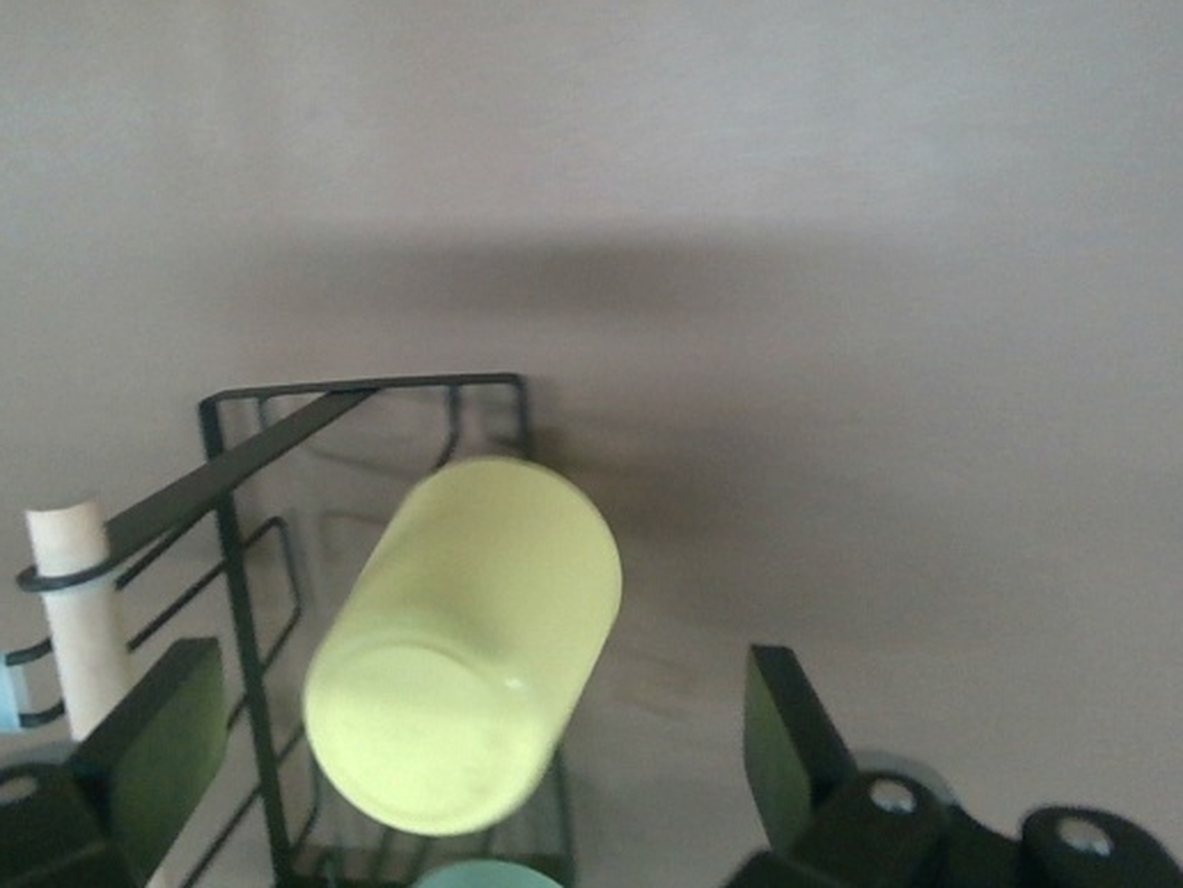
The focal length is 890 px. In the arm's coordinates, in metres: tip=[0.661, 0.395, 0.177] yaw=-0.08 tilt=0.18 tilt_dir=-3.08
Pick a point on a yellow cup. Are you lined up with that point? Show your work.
Yellow cup: at (475, 751)
Going straight down, the gripper lands at: (569, 498)
Offset right in the image ≈ -0.011 m
Offset up in the image ≈ -0.036 m
Image right, in the arm's axes = (cos(yaw), sin(yaw)) = (cos(-0.08), sin(-0.08)) = (0.997, -0.080)
Image up, in the arm's axes = (-sin(yaw), cos(yaw)) = (0.080, 0.997)
Move = offset right × image right + offset up × image up = -0.011 × (0.997, -0.080) + (-0.036) × (0.080, 0.997) = (-0.014, -0.035) m
Target = tip + move = (0.661, 0.395) + (-0.014, -0.035) = (0.647, 0.360) m
Length of the move = √((-0.014)² + (-0.035)²) = 0.038 m
Lined up (within 0.02 m)? 0.038 ≥ 0.02, so no
